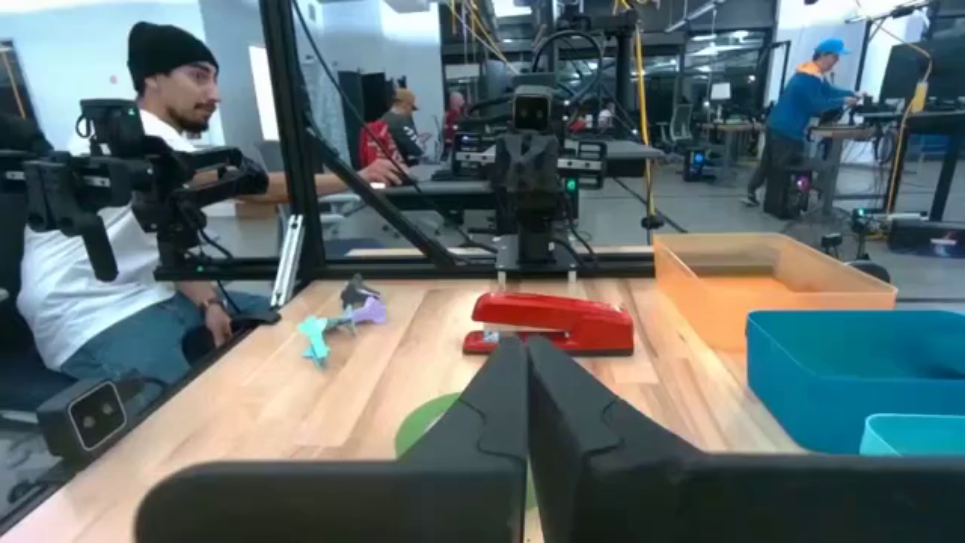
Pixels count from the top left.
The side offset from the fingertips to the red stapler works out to 0.10 m right.
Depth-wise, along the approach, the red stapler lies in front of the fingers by 0.37 m.
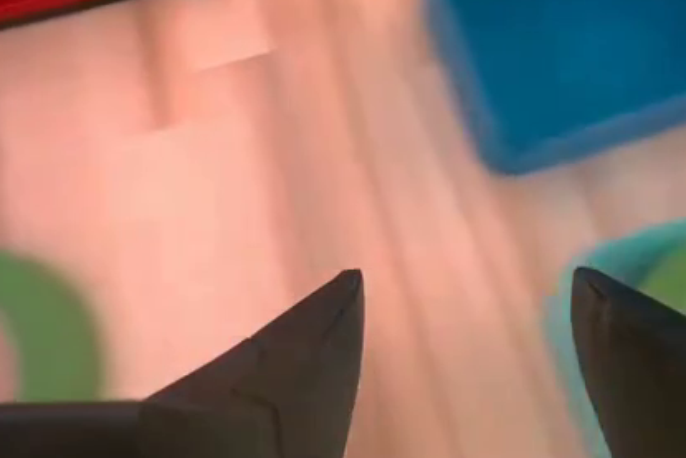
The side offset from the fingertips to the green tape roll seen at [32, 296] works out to 0.18 m left.
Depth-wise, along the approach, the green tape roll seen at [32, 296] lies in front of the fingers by 0.10 m.
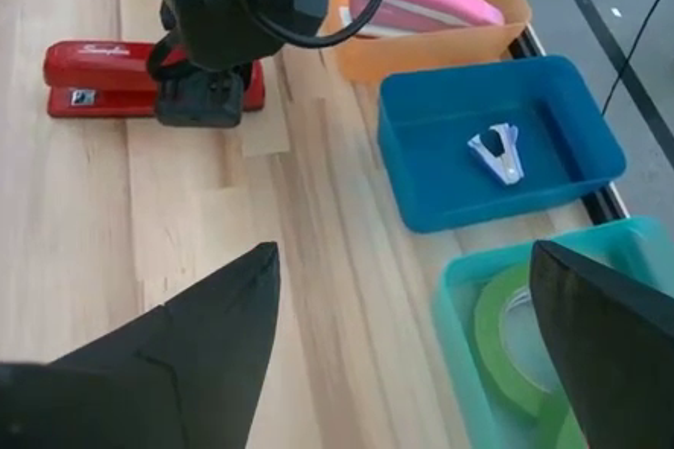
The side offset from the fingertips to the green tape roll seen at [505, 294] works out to 0.10 m right.
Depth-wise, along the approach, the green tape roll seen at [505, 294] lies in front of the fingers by 0.23 m.
